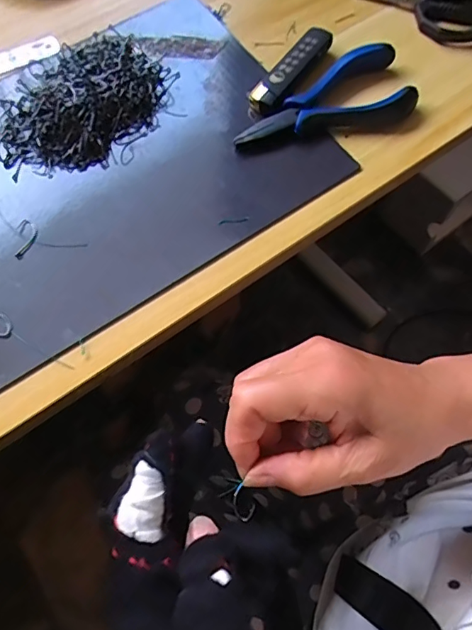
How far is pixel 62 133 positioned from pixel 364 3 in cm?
24.5

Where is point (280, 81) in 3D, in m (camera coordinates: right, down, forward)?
(0.029, -0.152, 0.319)

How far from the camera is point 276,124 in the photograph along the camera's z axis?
310 mm

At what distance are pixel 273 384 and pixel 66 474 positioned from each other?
2.982 feet

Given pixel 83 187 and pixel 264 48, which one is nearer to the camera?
pixel 83 187

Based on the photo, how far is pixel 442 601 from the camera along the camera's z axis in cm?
33.2

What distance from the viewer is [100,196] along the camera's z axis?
0.303 meters

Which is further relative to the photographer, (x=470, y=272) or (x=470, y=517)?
(x=470, y=272)

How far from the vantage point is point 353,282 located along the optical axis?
116.8 cm

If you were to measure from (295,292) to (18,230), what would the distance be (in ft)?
2.909

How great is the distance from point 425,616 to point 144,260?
297 mm

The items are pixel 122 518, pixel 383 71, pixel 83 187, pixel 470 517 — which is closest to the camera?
pixel 122 518

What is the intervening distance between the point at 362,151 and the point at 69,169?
0.187 meters

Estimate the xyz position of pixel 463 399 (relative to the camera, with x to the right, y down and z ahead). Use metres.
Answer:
(0.122, 0.045, 0.261)

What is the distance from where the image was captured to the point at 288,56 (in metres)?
0.329

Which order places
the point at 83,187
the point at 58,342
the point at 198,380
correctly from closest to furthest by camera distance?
the point at 58,342 < the point at 83,187 < the point at 198,380

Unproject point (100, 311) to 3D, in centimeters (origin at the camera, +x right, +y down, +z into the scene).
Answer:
(-7.6, -0.2, 27.4)

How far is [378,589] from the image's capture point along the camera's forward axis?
14.44 inches

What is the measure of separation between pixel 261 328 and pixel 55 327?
0.875 meters

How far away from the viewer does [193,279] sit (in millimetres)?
281

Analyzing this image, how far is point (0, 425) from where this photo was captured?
0.251 meters

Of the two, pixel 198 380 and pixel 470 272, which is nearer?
pixel 198 380

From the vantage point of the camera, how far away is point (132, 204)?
0.980 feet
